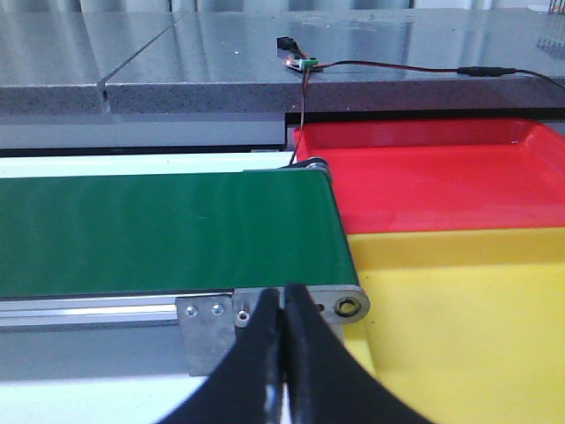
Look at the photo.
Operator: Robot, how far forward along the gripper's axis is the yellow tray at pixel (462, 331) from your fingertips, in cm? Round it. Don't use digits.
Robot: Seventeen centimetres
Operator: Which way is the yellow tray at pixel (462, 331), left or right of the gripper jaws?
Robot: Right
